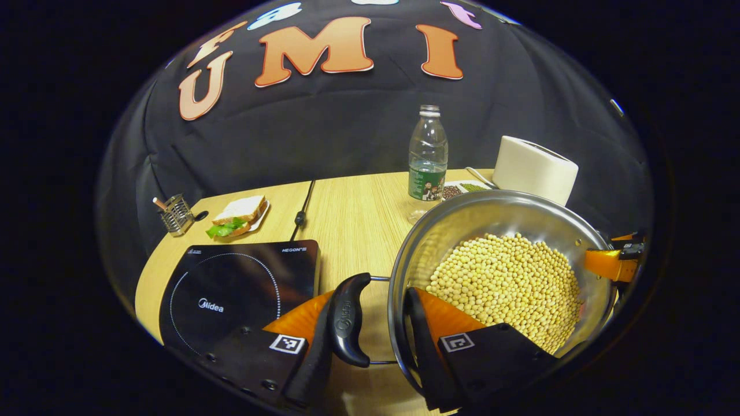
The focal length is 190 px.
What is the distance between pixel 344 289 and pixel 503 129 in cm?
75.9

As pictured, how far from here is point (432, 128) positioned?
23.3 centimetres

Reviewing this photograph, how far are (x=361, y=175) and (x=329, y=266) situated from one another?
36.0 centimetres

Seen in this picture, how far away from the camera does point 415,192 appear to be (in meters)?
0.288

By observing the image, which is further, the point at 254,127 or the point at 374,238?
the point at 254,127

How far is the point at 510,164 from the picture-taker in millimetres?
341

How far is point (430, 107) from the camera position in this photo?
216 millimetres

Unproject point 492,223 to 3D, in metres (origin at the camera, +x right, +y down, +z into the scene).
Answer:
(0.165, 0.022, 0.208)

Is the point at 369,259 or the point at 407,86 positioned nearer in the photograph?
the point at 369,259

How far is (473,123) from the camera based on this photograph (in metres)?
0.488

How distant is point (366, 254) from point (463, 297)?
0.159 meters

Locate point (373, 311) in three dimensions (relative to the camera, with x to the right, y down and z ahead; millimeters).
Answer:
(4, 137, 185)

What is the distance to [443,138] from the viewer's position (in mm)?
242

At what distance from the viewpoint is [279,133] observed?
18.26 inches

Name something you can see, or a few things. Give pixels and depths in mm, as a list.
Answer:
- counter [353, 225]: 338 mm
- induction cooktop [237, 289]: 151 mm

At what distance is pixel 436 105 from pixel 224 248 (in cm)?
65.5

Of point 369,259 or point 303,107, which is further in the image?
point 303,107

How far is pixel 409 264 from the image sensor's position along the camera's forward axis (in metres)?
0.135
